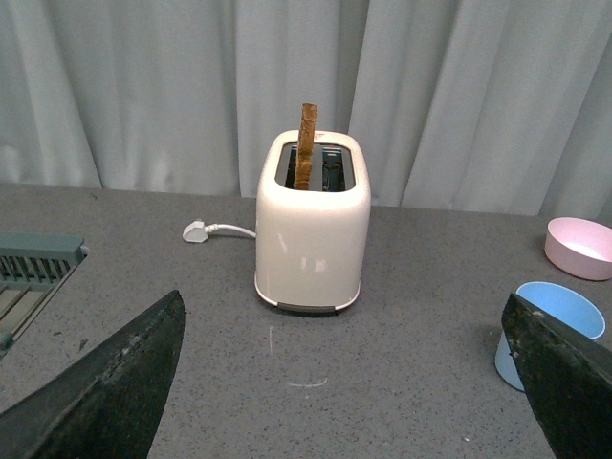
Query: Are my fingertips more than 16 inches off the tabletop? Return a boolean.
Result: false
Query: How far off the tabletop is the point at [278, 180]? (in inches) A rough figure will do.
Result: approximately 6 inches
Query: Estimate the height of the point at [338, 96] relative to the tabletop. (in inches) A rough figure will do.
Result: approximately 8 inches
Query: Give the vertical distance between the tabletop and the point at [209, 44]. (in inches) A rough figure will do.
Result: approximately 10 inches
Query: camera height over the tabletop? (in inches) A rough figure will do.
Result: approximately 14 inches
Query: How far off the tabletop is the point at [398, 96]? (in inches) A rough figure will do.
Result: approximately 8 inches
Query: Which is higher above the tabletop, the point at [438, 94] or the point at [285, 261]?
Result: the point at [438, 94]
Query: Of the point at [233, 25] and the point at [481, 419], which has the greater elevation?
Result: the point at [233, 25]
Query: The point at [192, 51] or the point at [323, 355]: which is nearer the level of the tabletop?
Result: the point at [323, 355]
